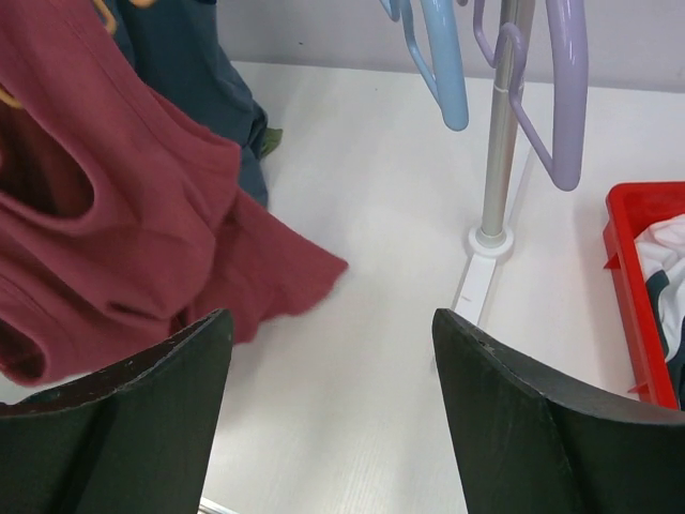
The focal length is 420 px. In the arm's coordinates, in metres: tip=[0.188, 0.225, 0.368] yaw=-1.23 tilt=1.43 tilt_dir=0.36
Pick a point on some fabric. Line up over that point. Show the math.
Fabric: pixel (132, 236)
Spot straight below the gripper: (396, 453)
Gap right in the image ≈ -0.160 m
Gap up in the image ≈ 0.110 m
Image right, in the arm's axes = (cos(yaw), sin(yaw)) = (cos(-1.23), sin(-1.23)) = (0.334, -0.942)
Image up, in the arm's axes = (-sin(yaw), cos(yaw)) = (0.942, 0.334)
Move = gap right × image right + gap up × image up = -0.160 × (0.334, -0.942) + 0.110 × (0.942, 0.334) = (0.050, 0.187) m
New position = tip + move = (0.188, 0.225) + (0.050, 0.187) = (0.238, 0.412) m
Length of the move = √(0.050² + 0.187²) = 0.194 m
Already lined up (within 0.02 m)? 0.194 ≥ 0.02, so no
